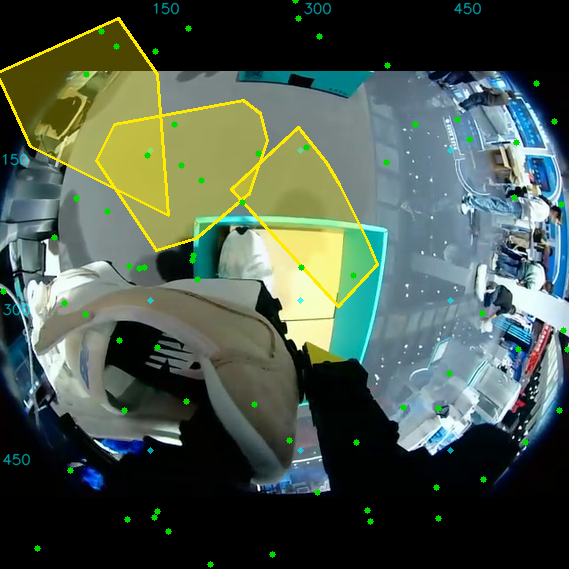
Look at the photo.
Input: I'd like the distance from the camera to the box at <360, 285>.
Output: I'd estimate 35.1 cm.
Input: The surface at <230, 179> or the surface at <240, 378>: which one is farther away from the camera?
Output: The surface at <230, 179> is farther.
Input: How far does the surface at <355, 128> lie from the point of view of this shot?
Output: About 35.7 cm from the camera.
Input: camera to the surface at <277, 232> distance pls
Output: Estimated at 38.0 cm.
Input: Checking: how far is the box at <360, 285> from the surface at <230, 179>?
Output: 33.9 cm or so.
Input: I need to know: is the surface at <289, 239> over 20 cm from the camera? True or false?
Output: true
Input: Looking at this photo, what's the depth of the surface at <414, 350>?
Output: It's 58.6 cm away.
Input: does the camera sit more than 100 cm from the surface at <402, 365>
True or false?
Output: false
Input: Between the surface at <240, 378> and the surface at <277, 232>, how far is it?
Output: ~34.2 cm
